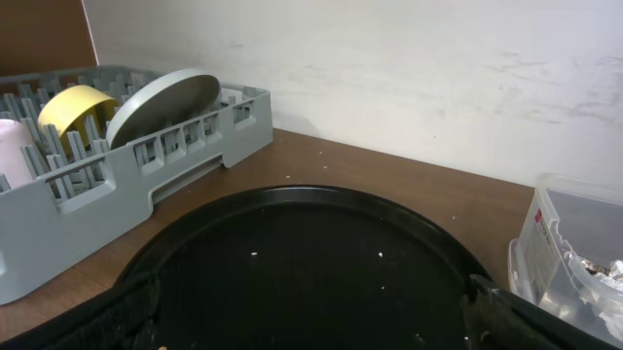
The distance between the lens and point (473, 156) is 57.0 cm.
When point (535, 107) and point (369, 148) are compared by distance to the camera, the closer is point (535, 107).
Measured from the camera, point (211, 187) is 48.9 cm away.
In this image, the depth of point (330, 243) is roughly 38.1 cm.
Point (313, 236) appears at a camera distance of 39.1 cm.
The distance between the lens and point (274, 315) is 29.0 cm.
